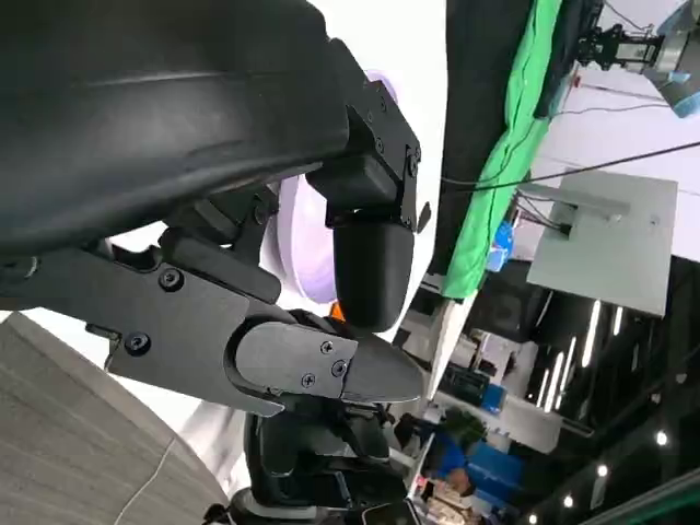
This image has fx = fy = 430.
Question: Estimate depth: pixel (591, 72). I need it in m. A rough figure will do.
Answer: ~1.54 metres

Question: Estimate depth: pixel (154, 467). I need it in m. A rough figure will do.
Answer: ~1.30 metres

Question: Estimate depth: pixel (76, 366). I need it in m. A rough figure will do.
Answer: ~0.93 metres

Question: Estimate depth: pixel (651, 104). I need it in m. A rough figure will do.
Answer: ~1.53 metres

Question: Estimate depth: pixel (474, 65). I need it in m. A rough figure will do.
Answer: ~0.58 metres

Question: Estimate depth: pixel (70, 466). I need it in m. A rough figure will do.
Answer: ~1.01 metres

